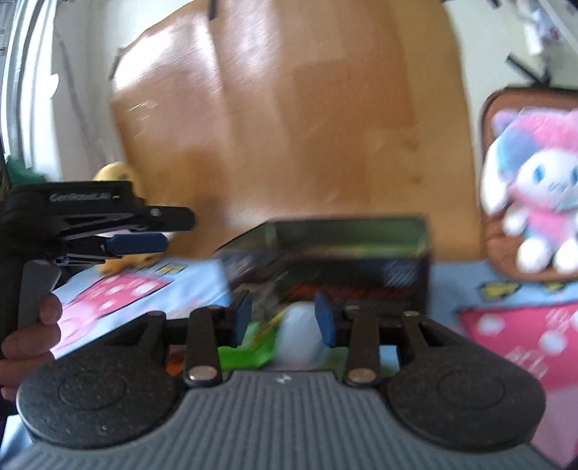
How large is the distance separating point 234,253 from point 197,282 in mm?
178

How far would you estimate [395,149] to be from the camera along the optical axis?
365 mm

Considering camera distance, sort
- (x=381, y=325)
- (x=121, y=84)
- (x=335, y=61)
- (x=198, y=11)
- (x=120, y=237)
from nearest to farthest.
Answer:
(x=381, y=325)
(x=120, y=237)
(x=335, y=61)
(x=198, y=11)
(x=121, y=84)

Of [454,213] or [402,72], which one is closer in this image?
[402,72]

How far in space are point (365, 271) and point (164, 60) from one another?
0.574m

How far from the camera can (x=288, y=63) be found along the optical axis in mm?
375

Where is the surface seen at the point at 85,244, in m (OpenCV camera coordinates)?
(-0.166, 0.010, 0.183)

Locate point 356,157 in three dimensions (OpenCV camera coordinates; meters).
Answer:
(0.114, -0.116, 0.394)

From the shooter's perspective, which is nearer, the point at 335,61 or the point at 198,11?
the point at 335,61

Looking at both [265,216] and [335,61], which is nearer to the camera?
[335,61]

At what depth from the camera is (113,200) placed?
12.6cm

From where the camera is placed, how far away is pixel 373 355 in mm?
63

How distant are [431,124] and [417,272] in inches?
10.47

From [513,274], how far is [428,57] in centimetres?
31.7

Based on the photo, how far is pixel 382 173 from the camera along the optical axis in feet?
1.269

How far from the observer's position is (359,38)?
314mm

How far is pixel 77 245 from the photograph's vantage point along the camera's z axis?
17.7 cm

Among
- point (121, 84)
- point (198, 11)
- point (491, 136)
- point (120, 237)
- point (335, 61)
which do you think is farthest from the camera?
point (121, 84)

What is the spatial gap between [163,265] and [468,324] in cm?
49.8

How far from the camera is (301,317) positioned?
21.2 cm

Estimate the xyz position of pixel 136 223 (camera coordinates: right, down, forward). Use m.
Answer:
(-0.093, -0.006, 0.154)

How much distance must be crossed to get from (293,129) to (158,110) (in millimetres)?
322

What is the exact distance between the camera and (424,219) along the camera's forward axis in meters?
0.266
